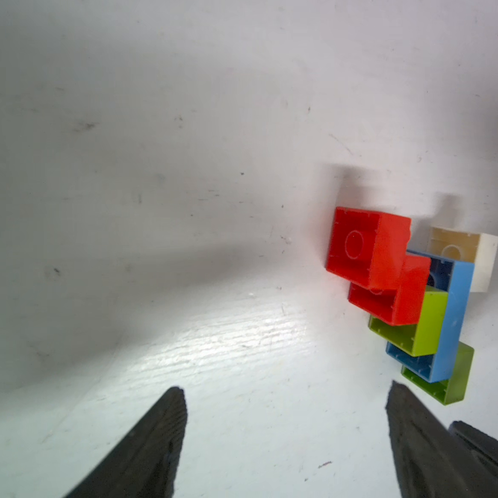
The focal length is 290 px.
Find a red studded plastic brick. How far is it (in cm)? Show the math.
Position in the image: (371, 235)
Opposite edges: (330, 242), (406, 256)
Span in pixels = sqrt((406 - 330)**2 + (256 - 242)**2) = 77 px
True span ~ 3.5 cm
Distance from the camera = focal length * true span / span in pixels = 290 * 3.5 / 77 = 13.2 cm
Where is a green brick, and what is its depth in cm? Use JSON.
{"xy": [414, 338], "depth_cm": 14.4}
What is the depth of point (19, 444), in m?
0.10
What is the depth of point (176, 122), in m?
0.10
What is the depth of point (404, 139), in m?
0.16
